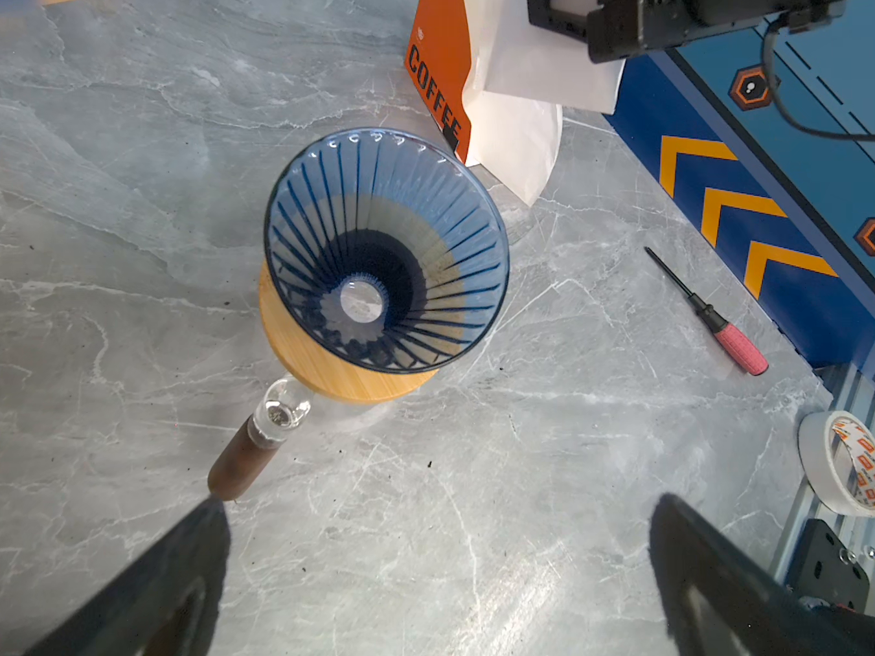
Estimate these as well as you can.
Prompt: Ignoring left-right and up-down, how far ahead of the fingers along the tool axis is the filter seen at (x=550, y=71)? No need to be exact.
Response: approx. 23 cm

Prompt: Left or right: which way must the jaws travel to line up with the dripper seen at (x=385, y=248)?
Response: left

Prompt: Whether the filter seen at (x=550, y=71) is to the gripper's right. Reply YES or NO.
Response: YES

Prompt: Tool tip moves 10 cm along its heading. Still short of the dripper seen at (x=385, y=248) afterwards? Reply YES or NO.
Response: YES

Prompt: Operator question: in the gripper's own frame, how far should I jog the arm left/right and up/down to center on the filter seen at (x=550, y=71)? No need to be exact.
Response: right: 7 cm, up: 7 cm

